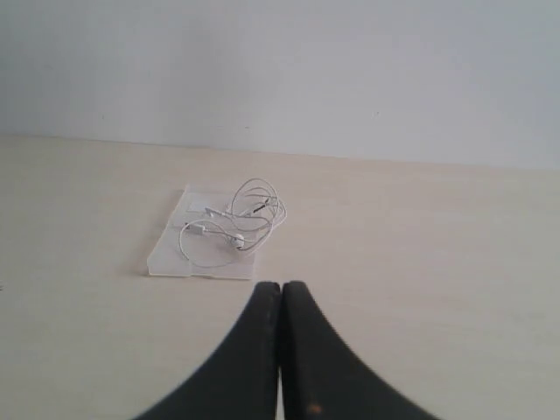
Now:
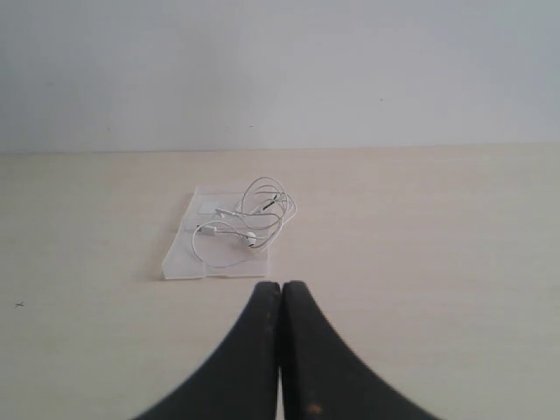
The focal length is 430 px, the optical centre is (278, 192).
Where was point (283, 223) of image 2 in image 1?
[273, 227]
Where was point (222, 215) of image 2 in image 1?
[212, 215]
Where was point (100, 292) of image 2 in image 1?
[82, 284]
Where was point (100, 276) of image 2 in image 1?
[83, 267]
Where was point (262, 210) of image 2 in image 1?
[252, 213]
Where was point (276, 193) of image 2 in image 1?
[268, 197]
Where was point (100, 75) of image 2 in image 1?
[97, 63]
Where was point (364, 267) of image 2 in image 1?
[350, 277]
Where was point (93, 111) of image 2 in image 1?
[87, 99]
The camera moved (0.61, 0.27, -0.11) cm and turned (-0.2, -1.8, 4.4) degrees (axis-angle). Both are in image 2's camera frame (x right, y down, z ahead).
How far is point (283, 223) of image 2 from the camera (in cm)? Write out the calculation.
Match in image 1: (273, 227)
Lens distortion: small
With the camera's turn undone = (273, 227) rotated by (0.2, 1.8, -4.4) degrees = (289, 225)
Disparity in x = 289 − 283 = 6 px, too small to triangulate
Depth ≈ 52.9 cm
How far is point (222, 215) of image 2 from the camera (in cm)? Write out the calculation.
Match in image 1: (212, 215)
Lens distortion: small
With the camera's turn undone = (212, 215) rotated by (0.2, 1.8, -4.4) degrees = (228, 218)
Disparity in x = 228 − 222 = 6 px, too small to triangulate
Depth ≈ 55.5 cm
